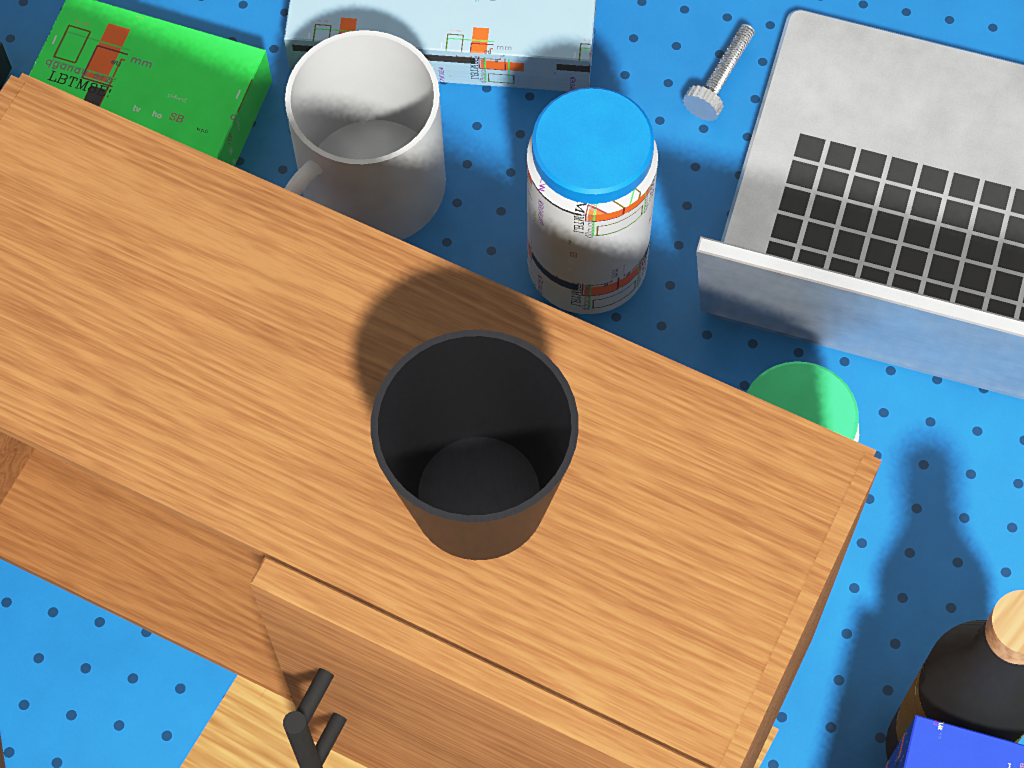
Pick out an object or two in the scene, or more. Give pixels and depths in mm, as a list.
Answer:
- cup (475, 439): 1005 mm
- mug (368, 119): 1382 mm

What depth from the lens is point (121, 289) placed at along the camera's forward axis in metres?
1.040

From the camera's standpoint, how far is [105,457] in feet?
3.306

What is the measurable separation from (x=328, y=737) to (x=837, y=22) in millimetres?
565

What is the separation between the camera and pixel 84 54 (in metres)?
1.364

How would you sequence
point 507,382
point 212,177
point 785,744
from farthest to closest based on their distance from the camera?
point 785,744
point 212,177
point 507,382

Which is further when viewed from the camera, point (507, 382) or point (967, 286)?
point (967, 286)

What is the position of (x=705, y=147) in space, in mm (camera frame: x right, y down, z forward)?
(118, -145, 1378)

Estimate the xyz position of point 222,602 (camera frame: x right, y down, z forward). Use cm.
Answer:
(-16.1, 12.2, 125.6)

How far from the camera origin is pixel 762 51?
4.608 feet

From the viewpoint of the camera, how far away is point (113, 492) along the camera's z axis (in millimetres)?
1283

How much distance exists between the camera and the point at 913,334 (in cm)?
119.6

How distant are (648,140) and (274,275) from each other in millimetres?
258

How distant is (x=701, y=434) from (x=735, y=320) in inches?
12.81

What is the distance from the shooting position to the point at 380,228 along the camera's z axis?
133.4cm

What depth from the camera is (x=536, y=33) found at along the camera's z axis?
136.6 centimetres

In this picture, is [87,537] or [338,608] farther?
[87,537]

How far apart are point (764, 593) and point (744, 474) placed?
2.19 inches
